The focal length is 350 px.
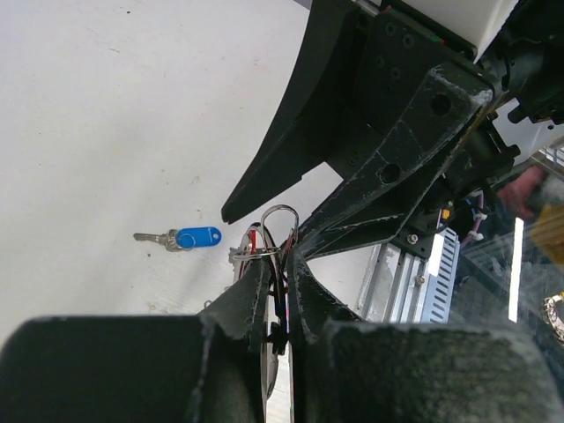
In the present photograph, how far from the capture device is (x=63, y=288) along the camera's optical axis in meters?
0.320

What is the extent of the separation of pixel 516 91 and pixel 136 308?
347mm

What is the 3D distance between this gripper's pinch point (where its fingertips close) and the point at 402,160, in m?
0.064

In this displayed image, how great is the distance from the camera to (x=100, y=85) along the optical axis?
0.414 meters

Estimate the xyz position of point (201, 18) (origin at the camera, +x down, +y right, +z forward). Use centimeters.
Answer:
(-29.3, -12.1, 51.0)

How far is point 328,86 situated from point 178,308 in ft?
0.882

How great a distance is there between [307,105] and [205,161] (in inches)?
10.80

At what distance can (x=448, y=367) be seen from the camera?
0.031 m

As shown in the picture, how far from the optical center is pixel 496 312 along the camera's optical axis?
0.473 m

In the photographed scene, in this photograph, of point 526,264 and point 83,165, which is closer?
point 83,165

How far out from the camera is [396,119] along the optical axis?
0.527ft

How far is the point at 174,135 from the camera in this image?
1.377 ft

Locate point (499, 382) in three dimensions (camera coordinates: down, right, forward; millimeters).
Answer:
(15, 19, 31)

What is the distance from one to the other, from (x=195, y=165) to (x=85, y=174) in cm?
11.7

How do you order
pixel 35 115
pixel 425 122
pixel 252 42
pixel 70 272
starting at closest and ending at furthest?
1. pixel 425 122
2. pixel 70 272
3. pixel 35 115
4. pixel 252 42

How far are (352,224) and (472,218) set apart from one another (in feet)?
1.436

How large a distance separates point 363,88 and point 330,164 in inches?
2.28

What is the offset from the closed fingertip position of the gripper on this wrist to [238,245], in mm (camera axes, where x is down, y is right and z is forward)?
(16, -50, 241)

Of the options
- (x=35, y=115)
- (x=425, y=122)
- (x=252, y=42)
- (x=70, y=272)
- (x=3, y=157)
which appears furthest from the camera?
(x=252, y=42)

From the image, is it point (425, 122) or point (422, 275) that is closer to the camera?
point (425, 122)

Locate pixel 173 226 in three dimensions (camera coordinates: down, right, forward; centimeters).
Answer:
(1.3, -11.9, 37.5)

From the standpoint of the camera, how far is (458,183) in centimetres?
40.2

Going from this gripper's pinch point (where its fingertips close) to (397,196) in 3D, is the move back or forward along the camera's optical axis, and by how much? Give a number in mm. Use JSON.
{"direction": "forward", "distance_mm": 27}

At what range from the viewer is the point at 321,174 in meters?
0.467

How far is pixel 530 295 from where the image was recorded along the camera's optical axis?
506 mm

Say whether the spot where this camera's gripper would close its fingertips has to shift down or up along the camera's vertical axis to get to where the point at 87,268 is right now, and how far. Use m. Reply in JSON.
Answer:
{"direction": "down", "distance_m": 0.034}

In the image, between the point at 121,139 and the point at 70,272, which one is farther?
the point at 121,139
